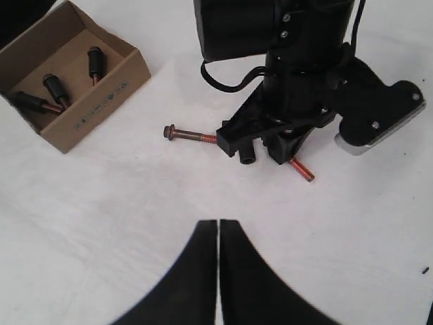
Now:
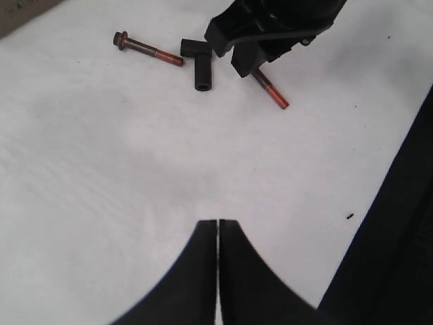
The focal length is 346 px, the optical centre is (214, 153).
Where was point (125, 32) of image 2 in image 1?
[172, 125]
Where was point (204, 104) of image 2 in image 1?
[252, 176]
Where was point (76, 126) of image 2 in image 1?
[141, 215]
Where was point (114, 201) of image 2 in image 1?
hidden
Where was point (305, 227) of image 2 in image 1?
[378, 287]
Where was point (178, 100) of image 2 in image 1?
[227, 176]
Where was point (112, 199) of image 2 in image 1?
hidden
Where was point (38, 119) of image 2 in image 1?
[108, 214]
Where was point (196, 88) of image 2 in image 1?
[242, 162]
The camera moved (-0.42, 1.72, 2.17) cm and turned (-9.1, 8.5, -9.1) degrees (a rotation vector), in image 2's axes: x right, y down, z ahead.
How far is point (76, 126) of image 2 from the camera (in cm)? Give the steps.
Match in image 1: (141, 215)
Lens distortion: small
Without the rotation = (141, 215) rotated by (9.1, -8.5, 9.1) degrees = (82, 144)
Shift in y = 144 − 126 = 18 px
Pixels from centre = 144 − 153 = -9 px
Depth = (focal length × move down − pixels from centre × move ahead) ÷ shift = (346 × 1.72 − (-9) × 2.17) ÷ 18 = (595.12 − (-19.53)) ÷ 18 = 614.65 ÷ 18 = 34.1 cm
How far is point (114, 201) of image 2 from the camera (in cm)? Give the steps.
Match in image 1: hidden, so can't triangulate
Estimated depth ≈ 32.8 cm
